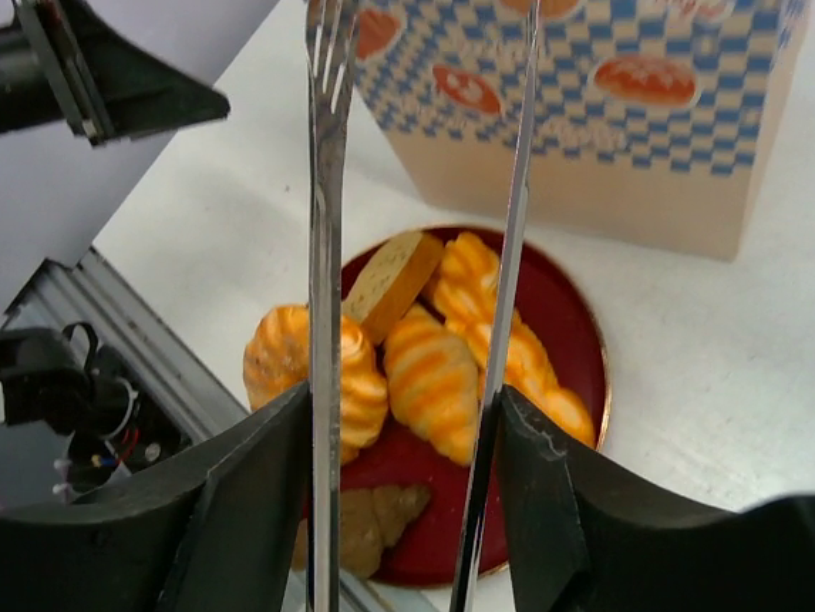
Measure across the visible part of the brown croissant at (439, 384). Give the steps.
Real size ≈ 7.7 cm
Opposite edges: (406, 425), (468, 349)
Size in pixels = √((468 - 406)² + (425 - 349)²) = 98 px
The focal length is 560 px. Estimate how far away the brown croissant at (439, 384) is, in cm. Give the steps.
Depth = focal length · real size / size in pixels = 560 · 7.7 / 98 = 44.0 cm
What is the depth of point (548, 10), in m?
0.267
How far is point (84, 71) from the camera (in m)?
0.338
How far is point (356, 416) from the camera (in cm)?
43.4
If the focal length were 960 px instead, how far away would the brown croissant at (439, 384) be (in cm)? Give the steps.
Depth = focal length · real size / size in pixels = 960 · 7.7 / 98 = 75.4 cm
